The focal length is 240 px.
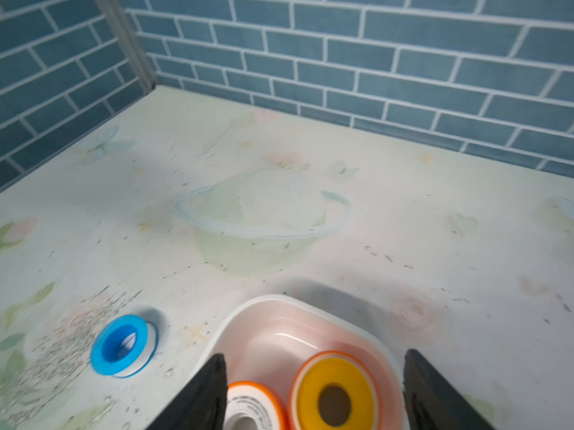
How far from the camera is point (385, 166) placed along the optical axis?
1.368 ft

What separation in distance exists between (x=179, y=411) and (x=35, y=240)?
0.478 metres

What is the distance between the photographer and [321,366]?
20.0 centimetres

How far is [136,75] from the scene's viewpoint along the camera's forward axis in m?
0.652

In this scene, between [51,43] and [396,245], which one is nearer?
[396,245]

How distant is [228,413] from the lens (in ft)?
0.631

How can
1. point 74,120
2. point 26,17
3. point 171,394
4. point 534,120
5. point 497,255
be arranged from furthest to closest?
point 74,120
point 26,17
point 534,120
point 497,255
point 171,394

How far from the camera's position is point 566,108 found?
328 mm

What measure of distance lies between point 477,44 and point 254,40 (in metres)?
0.389

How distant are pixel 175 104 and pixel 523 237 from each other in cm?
72.5

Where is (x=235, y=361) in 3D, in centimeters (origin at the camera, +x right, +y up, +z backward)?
(-5.1, -14.0, -25.0)

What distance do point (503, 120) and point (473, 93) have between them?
0.067m

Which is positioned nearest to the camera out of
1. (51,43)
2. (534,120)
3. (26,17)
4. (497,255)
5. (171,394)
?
(171,394)

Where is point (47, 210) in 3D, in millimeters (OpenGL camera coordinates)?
(-390, 7, -437)

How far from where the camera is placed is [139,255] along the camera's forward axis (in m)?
0.359

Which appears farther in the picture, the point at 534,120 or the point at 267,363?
the point at 534,120

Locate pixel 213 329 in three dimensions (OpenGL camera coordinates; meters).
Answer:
(-0.083, -0.123, -0.283)

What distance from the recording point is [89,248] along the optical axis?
378 millimetres

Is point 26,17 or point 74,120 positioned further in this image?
point 74,120

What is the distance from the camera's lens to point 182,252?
1.161 feet

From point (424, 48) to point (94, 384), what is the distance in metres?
0.594

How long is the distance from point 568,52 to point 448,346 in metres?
0.388

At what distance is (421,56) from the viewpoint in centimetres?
38.1
